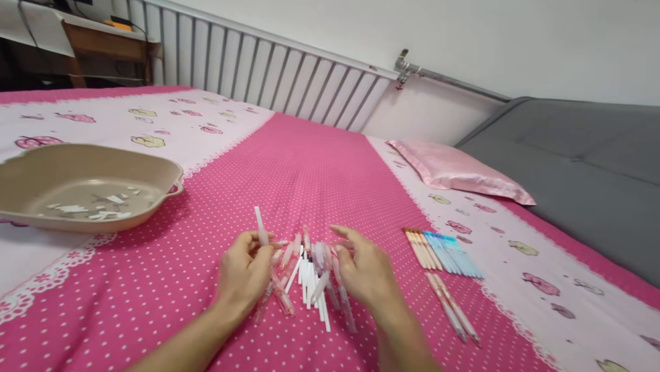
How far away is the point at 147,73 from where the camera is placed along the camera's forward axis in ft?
4.428

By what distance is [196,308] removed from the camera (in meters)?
0.208

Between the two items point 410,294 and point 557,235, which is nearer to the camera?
point 410,294

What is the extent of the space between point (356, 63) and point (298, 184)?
133.7cm

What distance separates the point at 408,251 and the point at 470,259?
178 millimetres

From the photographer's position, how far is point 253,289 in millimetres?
193

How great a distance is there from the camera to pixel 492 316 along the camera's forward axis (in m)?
0.389

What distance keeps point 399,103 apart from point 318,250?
1668mm

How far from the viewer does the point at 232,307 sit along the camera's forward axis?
177mm

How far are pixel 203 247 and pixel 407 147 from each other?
55.36 inches

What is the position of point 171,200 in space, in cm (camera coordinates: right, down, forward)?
(-29.7, 3.4, 35.1)

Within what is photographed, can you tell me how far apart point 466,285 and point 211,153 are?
744mm

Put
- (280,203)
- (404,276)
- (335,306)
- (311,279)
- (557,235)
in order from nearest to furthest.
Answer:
1. (335,306)
2. (311,279)
3. (404,276)
4. (280,203)
5. (557,235)

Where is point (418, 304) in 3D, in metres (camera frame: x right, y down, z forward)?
(0.139, 0.253, 0.345)

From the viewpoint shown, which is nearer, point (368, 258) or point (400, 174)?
point (368, 258)

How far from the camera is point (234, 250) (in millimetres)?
220

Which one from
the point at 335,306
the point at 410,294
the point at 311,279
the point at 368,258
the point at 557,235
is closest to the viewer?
the point at 368,258

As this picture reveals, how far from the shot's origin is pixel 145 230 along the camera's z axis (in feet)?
0.908

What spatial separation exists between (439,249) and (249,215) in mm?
448

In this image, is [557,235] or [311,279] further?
[557,235]

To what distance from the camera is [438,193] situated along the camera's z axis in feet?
3.151

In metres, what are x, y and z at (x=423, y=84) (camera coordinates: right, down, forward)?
(0.588, -0.867, 1.589)

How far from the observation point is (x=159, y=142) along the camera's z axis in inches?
21.15
